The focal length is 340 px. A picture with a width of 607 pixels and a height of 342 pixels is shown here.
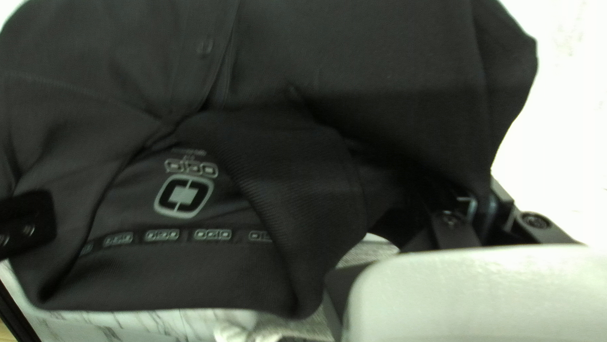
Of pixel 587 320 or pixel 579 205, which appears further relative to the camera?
pixel 579 205

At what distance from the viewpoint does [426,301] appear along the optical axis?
0.066 meters

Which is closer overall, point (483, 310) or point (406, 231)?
point (483, 310)

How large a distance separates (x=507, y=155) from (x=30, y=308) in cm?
67.8

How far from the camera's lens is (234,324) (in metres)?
0.356

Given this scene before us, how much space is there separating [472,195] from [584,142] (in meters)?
0.209

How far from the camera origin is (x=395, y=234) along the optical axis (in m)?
0.164

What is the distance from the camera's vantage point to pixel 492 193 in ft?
0.394

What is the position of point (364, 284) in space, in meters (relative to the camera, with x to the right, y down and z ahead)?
(0.013, 0.023, 0.074)

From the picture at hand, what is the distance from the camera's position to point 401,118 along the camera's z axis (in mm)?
130

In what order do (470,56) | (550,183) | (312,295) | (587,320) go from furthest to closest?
(550,183) > (312,295) > (470,56) > (587,320)

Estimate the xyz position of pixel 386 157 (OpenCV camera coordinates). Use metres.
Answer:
(0.035, -0.009, 0.146)

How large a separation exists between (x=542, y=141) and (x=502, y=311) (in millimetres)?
260

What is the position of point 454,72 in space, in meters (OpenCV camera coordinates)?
(0.052, -0.037, 0.119)

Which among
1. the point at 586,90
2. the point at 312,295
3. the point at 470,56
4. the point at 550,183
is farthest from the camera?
the point at 550,183

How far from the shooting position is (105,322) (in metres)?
0.513

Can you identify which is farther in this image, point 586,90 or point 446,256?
point 586,90

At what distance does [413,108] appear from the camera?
12.7 centimetres

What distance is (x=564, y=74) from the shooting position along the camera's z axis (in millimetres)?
242

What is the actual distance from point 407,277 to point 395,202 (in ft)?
0.276

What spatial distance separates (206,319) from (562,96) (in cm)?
46.6

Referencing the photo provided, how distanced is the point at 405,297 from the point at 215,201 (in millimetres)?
130

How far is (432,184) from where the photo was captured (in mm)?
130
